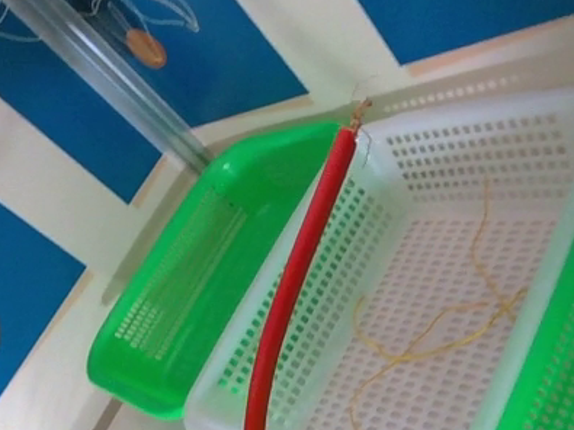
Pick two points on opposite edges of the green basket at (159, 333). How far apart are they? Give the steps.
True size ≈ 37.2 cm
Edge pixels: (124, 400), (276, 132)
Size in pixels = √((276 - 124)² + (400 - 132)²) = 308 px
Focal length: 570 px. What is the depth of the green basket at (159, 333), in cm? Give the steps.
Distance = focal length · true size / size in pixels = 570 · 37.2 / 308 = 68.8 cm
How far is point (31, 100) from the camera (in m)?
0.741
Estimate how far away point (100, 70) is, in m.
0.773
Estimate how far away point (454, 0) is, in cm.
46.6
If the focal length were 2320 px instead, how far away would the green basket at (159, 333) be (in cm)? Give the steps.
Distance = focal length · true size / size in pixels = 2320 · 37.2 / 308 = 280.2 cm
